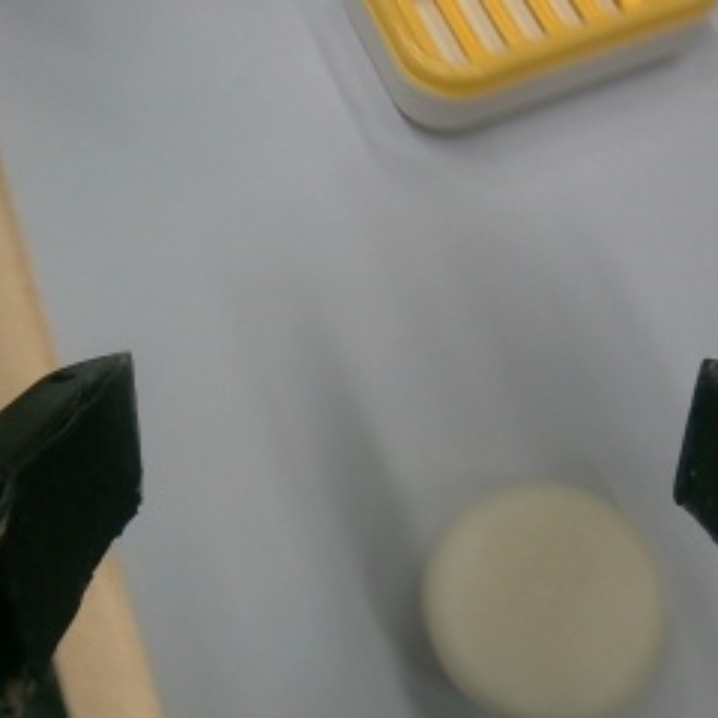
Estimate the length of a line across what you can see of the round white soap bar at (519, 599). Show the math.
Physical size ~ 6.3 cm
Edges: (426, 599), (659, 599)
Size in pixels = 659 - 426 = 233 px
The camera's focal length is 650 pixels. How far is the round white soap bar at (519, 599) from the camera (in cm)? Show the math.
Distance from the camera = focal length * physical size / size in pixels = 650 * 6.3 / 233 = 17.6 cm
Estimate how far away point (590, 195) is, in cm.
24.8
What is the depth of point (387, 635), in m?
0.205
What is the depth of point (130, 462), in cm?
8.8
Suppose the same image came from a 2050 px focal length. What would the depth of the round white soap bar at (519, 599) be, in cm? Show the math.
Distance from the camera = focal length * physical size / size in pixels = 2050 * 6.3 / 233 = 55.4 cm
